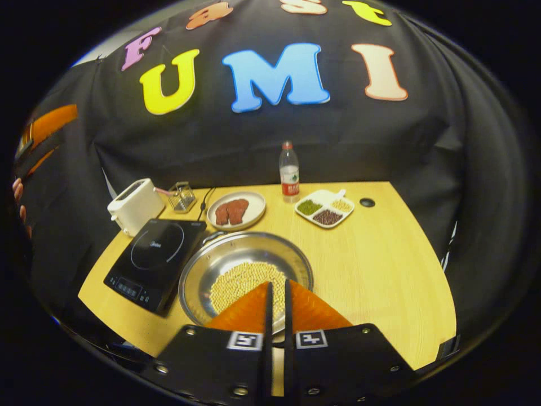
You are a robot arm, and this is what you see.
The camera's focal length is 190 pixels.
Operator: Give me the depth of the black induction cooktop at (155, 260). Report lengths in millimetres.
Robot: Roughly 388 millimetres.
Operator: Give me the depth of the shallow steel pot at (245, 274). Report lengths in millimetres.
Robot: Roughly 389 millimetres.
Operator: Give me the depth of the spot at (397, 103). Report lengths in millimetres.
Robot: Roughly 421 millimetres.
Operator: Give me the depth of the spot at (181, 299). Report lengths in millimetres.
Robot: Roughly 277 millimetres.
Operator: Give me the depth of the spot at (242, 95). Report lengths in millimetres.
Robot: Roughly 530 millimetres.
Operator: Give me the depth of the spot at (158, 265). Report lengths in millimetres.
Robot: Roughly 372 millimetres.
